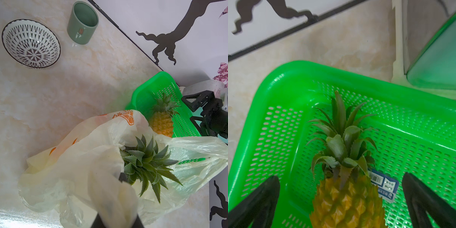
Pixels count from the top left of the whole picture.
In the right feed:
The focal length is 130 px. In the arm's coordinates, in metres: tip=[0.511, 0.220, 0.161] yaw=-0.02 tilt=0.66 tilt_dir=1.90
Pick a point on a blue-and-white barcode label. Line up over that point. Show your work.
Blue-and-white barcode label: at (384, 185)
Where the gripper would land: (353, 163)
Gap right in the image: about 0.036 m
Gap up in the image: about -0.048 m
Image right, in the arm's axes = (cos(yaw), sin(yaw)) = (cos(-0.02), sin(-0.02)) = (1.000, -0.020)
Image up, in the arm's axes = (-sin(yaw), cos(yaw)) = (0.020, 1.000)
Move = gap right * image right + gap up * image up = 0.036 * (1.000, -0.020) + (-0.048) * (0.020, 1.000) = (0.035, -0.049) m
Target = tip + move = (0.511, 0.220) + (0.035, -0.049) = (0.546, 0.171) m
Distance to move = sqrt(0.035^2 + (-0.049)^2) = 0.060 m
Lined up already (within 0.02 m)? 0.060 >= 0.02, so no
